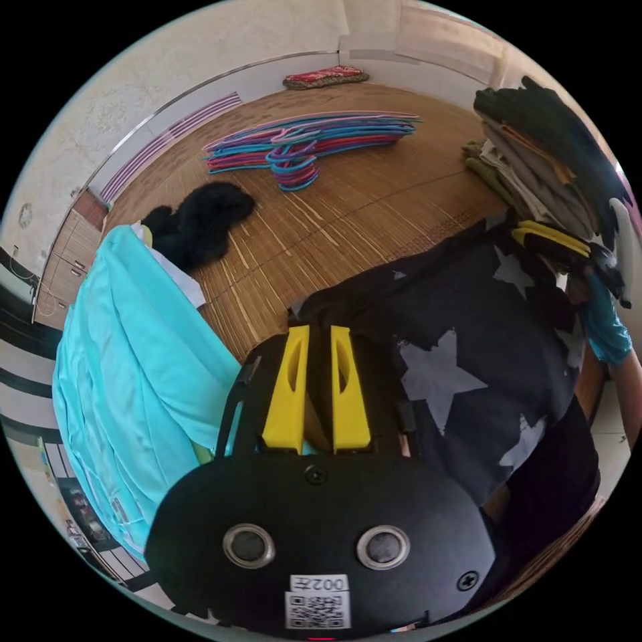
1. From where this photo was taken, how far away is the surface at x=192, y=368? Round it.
15 cm
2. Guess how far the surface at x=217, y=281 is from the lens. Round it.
23 cm
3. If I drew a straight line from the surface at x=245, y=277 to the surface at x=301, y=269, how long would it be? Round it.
7 cm
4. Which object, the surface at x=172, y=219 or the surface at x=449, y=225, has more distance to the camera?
The surface at x=172, y=219
